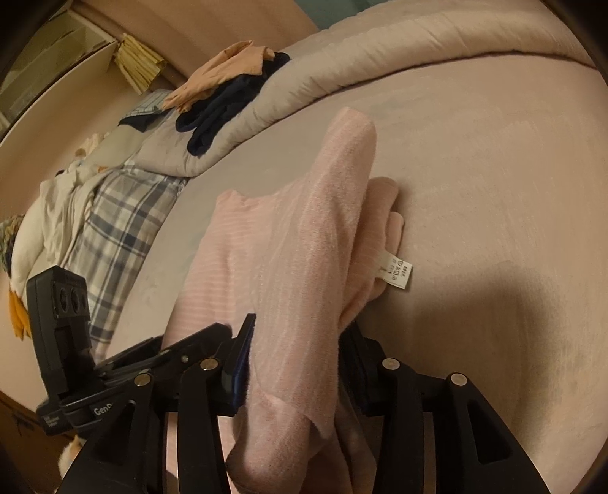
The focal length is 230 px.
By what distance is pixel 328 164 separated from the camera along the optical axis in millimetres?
101

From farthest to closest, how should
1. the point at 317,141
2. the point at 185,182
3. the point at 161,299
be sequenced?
the point at 185,182 > the point at 161,299 > the point at 317,141

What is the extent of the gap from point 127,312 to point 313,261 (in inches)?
22.90

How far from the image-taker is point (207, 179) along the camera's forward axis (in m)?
0.510

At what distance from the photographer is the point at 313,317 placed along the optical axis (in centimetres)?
7.9

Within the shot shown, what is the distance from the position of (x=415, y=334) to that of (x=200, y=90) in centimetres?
59.4

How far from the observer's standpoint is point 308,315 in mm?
79

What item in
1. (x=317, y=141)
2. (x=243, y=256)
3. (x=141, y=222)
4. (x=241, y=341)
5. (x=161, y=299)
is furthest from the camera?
(x=141, y=222)

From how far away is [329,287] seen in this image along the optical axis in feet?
0.279

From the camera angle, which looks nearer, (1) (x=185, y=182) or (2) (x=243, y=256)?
(2) (x=243, y=256)

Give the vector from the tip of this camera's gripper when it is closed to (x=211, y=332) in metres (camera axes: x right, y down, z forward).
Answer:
(-0.062, 0.012, 0.015)

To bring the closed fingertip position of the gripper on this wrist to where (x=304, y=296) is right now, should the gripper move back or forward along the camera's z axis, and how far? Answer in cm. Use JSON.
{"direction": "back", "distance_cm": 4.8}

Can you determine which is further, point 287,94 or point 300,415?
point 287,94

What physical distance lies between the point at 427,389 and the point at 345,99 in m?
0.382

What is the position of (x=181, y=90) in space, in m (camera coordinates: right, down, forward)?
(-0.294, -0.412, 0.399)

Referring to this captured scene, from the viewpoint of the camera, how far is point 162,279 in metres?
0.376

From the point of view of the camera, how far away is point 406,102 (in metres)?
0.209

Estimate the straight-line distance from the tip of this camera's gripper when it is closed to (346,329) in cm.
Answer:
3.5

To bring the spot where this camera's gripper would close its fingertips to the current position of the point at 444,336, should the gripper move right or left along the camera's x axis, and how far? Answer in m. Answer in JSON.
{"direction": "right", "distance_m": 0.068}

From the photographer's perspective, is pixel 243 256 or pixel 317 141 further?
pixel 317 141

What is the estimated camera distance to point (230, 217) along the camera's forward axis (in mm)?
206

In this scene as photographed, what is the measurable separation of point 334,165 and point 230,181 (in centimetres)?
34.9

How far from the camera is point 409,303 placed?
0.379ft

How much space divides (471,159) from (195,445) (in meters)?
0.215

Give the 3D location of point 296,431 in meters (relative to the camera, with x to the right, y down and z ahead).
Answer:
(-0.002, 0.057, 0.063)

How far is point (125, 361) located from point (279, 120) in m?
0.483

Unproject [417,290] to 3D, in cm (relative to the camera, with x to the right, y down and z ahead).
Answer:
(6.2, 1.6, 11.6)
